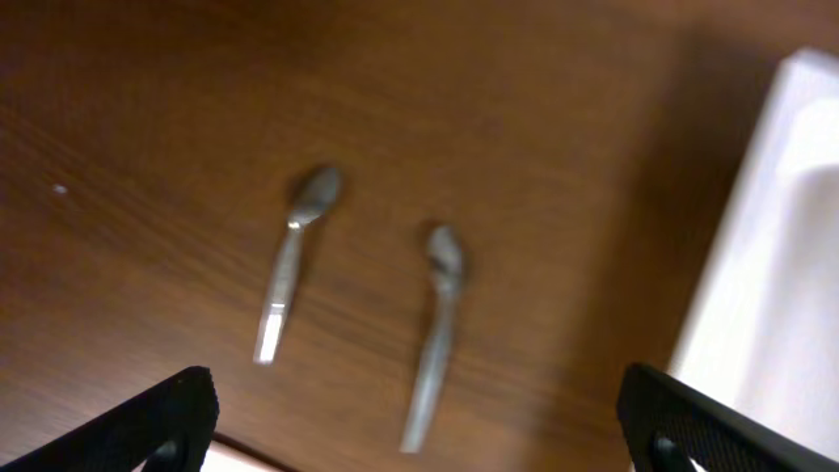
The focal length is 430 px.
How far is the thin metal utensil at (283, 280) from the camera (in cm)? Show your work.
True span ≈ 12.7 cm
Endpoints: (254, 356), (327, 168)
Apparent span = √((327 - 254)² + (356 - 168)²) = 202 px
Depth = focal length · true span / apparent span = 430 · 12.7 / 202 = 27.0 cm
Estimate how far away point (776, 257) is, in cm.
25.5
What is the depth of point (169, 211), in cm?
27.5
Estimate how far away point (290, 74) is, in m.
0.279
